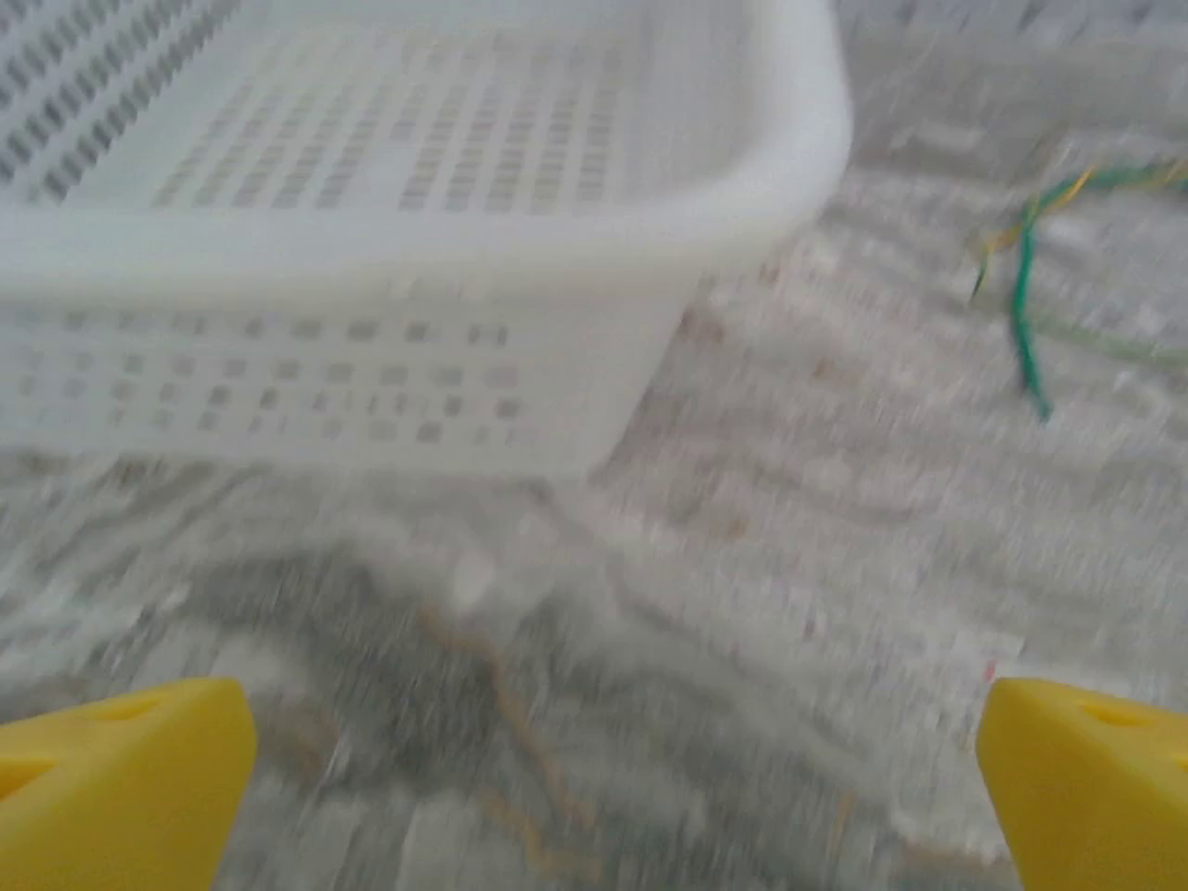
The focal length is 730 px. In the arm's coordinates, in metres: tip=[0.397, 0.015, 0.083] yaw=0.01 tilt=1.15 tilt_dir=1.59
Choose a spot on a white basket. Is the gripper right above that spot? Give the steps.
White basket: pixel (357, 232)
Spot straight below the gripper: (618, 836)
Error right in the image ≈ -0.032 m
Error up in the image ≈ 0.046 m
Image right, in the arm's axes = (cos(yaw), sin(yaw)) = (cos(0.01), sin(0.01)) = (1.000, 0.010)
Image up, in the arm's axes = (-sin(yaw), cos(yaw)) = (-0.010, 1.000)
Move = error right × image right + error up × image up = -0.032 × (1.000, 0.010) + 0.046 × (-0.010, 1.000) = (-0.032, 0.046) m
Target = tip + move = (0.397, 0.015) + (-0.032, 0.046) = (0.365, 0.061) m
Distance to move = √((-0.032)² + 0.046²) = 0.056 m
Lined up (within 0.02 m)? 0.056 ≥ 0.02, so no
